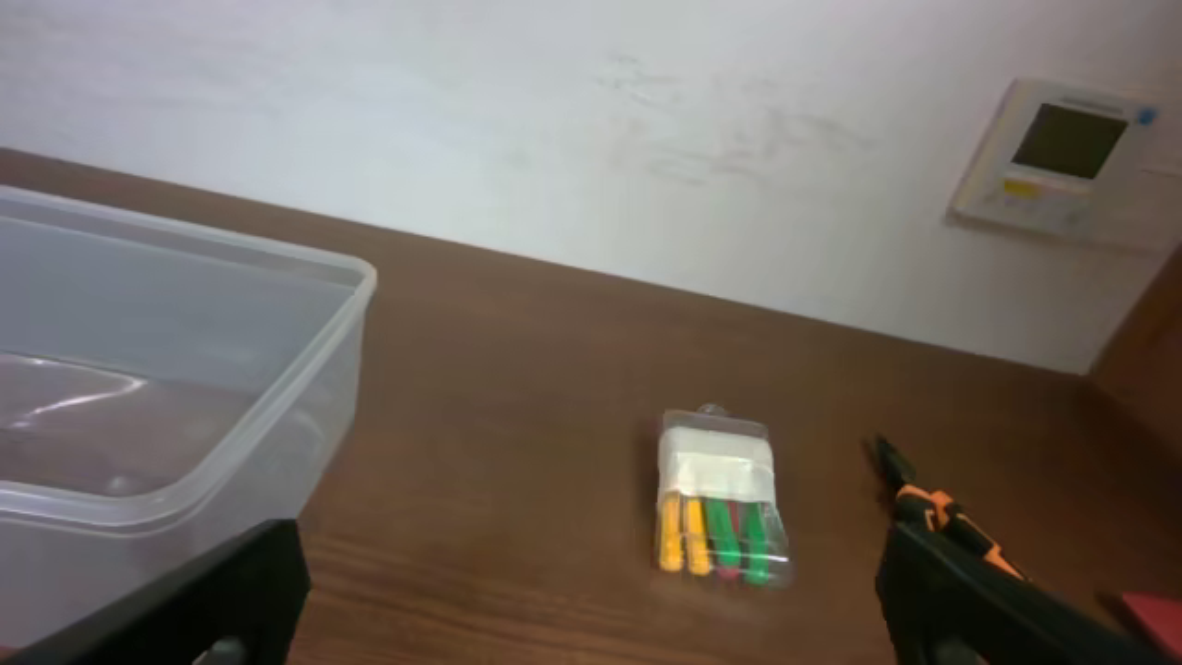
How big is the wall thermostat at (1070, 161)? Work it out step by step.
Physical size ≈ 13.8 cm
Edges: (981, 144), (1128, 173)
Apparent size = √((1128 - 981)² + (173 - 144)²) = 150 px
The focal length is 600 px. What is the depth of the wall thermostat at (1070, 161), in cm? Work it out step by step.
Distance = focal length × physical size / apparent size = 600 × 13.8 / 150 = 55.2 cm
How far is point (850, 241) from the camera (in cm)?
60.4
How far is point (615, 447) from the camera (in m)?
0.391
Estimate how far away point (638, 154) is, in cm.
58.0
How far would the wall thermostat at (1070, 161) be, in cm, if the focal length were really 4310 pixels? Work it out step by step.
Distance = focal length × physical size / apparent size = 4310 × 13.8 / 150 = 396.5 cm
